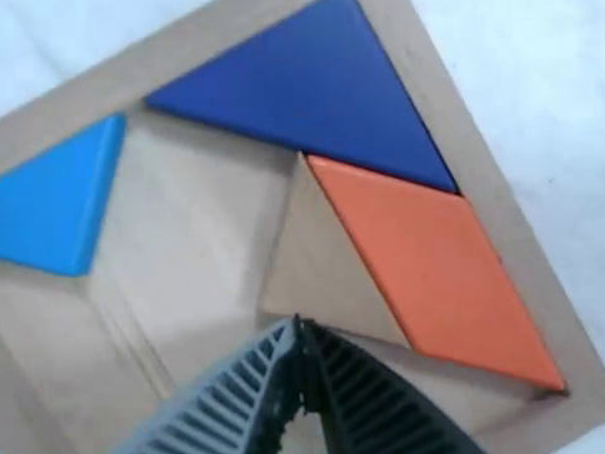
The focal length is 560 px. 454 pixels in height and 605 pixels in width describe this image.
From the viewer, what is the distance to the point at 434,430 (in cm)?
9.0

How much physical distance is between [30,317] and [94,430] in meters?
0.029

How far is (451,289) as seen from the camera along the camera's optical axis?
0.118m

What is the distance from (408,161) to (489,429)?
0.213 feet

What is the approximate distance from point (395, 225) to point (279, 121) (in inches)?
1.27

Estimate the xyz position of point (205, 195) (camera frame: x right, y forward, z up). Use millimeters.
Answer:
(-21, 125, 7)

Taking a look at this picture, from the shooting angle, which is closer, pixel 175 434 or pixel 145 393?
pixel 175 434

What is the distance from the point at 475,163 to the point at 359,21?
37 mm

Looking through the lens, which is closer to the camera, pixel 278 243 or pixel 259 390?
pixel 259 390

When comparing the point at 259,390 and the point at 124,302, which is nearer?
the point at 259,390

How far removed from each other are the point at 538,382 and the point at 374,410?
4.6 centimetres

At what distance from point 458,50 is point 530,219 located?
0.041 meters

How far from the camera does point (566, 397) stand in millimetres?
122

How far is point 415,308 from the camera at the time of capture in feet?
0.391

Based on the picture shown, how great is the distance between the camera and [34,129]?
11.9cm

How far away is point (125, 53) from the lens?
0.118m

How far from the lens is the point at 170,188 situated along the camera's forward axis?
12.5 cm

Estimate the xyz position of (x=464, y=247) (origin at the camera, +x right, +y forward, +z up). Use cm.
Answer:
(3.4, 11.8, -0.4)

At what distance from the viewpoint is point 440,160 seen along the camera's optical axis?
116 mm

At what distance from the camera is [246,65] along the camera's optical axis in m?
0.116

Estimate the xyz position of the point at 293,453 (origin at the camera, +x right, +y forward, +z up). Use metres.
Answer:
(-0.002, 0.129, -0.052)
